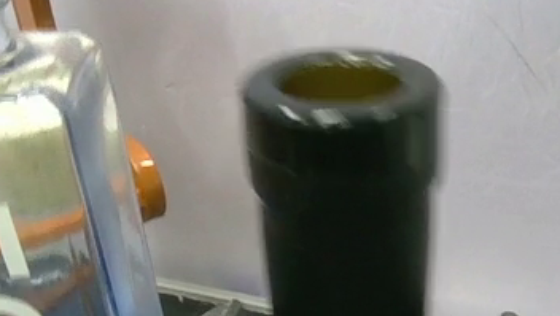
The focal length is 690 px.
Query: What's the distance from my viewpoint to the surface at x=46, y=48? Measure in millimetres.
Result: 173 millimetres
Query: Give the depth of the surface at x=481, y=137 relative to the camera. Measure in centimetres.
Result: 43.7 centimetres
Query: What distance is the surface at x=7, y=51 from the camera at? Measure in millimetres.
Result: 163 millimetres
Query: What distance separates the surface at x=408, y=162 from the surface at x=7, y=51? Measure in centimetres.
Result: 10.6 centimetres
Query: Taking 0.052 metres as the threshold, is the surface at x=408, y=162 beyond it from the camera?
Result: yes
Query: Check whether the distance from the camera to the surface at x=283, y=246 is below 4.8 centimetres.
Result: no
